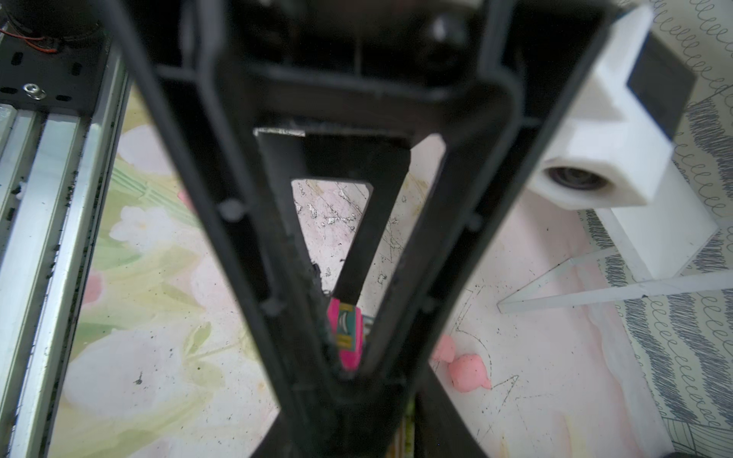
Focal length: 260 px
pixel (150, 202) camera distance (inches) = 9.7
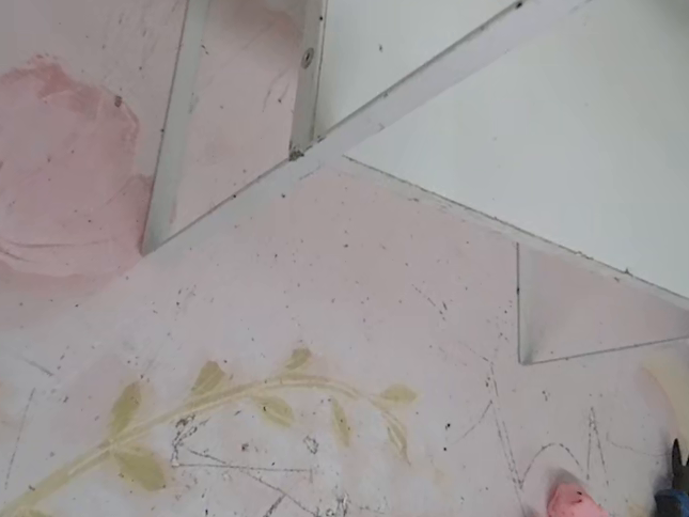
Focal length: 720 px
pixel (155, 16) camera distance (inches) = 16.1
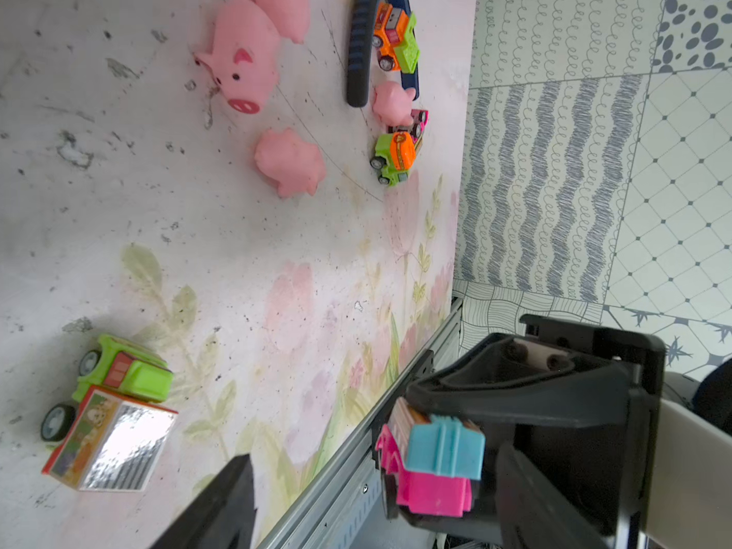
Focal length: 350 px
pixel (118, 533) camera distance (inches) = 6.9
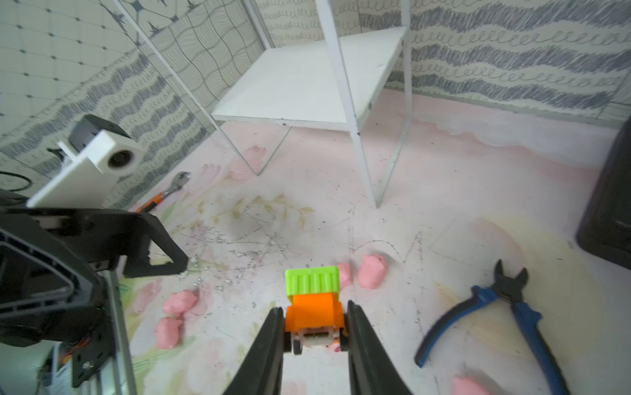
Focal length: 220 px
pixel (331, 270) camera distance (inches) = 3.9
